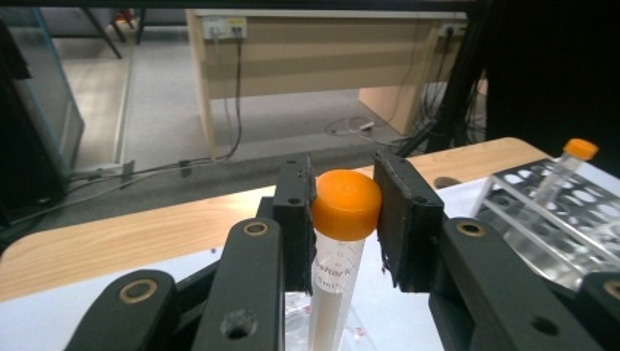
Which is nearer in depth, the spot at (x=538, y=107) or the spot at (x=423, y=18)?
The spot at (x=538, y=107)
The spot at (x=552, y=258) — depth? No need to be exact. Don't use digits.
Thirty-one centimetres
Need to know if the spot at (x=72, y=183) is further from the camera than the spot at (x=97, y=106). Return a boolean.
False
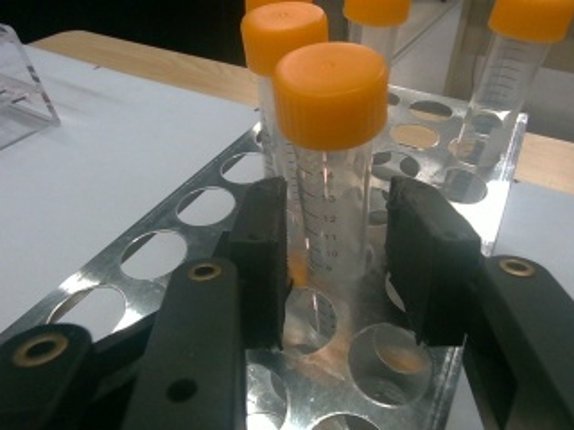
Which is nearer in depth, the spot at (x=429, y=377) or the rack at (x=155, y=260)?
The spot at (x=429, y=377)
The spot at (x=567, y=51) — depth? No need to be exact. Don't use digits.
One hundred nine centimetres
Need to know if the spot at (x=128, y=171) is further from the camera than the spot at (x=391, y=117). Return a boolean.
True
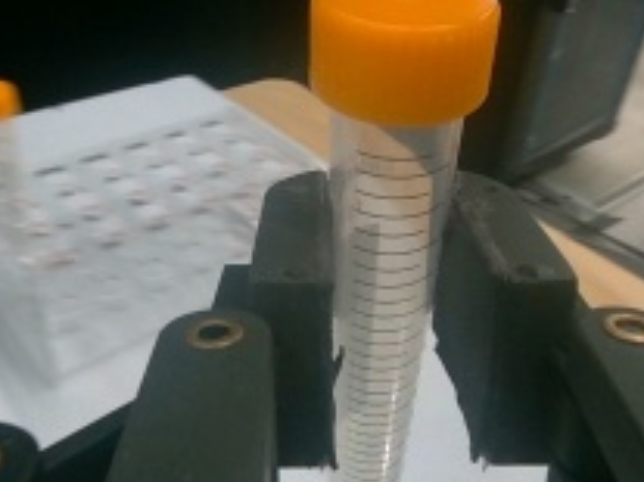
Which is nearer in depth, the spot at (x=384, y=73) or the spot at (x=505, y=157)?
The spot at (x=384, y=73)
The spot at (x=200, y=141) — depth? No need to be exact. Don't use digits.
Thirty-seven centimetres
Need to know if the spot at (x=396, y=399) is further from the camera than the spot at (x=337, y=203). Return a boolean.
True
